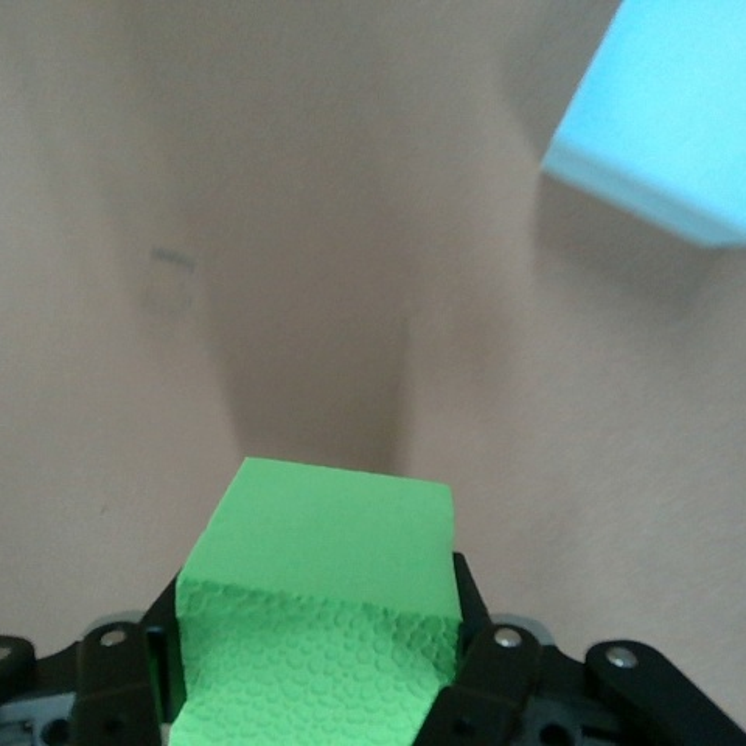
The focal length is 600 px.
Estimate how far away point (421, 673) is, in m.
0.120
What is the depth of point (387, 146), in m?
0.215
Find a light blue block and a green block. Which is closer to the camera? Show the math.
Light blue block: at (711, 120), depth ≈ 14.1 cm
Green block: at (320, 610), depth ≈ 11.9 cm
Compare the depths: 11.9 < 14.1
Closer to the camera: green block
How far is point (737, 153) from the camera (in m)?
0.141
